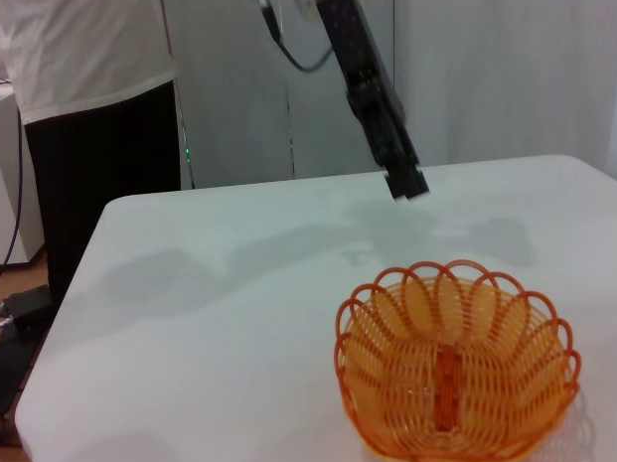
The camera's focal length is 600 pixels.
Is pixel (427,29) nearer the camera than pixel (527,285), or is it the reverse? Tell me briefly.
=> Between pixel (427,29) and pixel (527,285), the lens is nearest to pixel (527,285).
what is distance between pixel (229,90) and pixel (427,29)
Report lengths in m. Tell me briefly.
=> Straight-line distance, pixel (229,90) to pixel (427,29): 0.488 meters.
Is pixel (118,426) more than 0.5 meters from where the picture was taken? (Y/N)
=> N
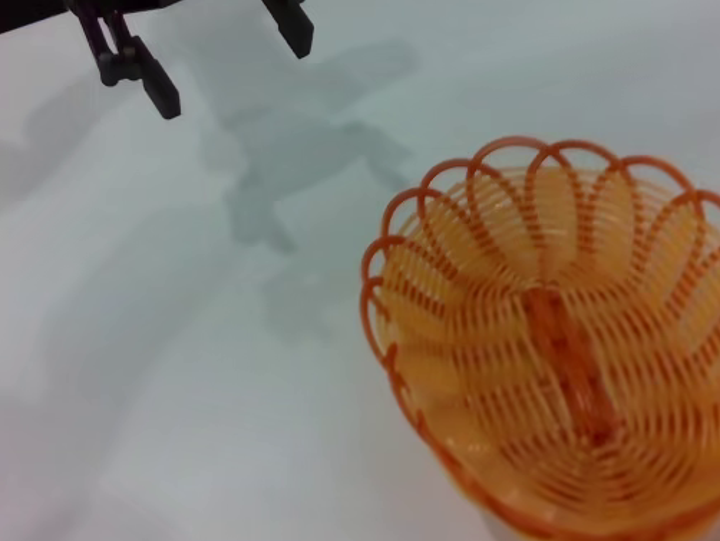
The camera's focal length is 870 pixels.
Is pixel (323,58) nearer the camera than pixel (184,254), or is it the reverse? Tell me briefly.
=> Between pixel (323,58) and pixel (184,254), the lens is nearest to pixel (184,254).
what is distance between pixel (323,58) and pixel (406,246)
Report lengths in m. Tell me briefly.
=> Straight-line distance, pixel (323,58) to pixel (406,246): 0.271 meters.
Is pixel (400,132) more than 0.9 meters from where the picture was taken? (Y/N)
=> N
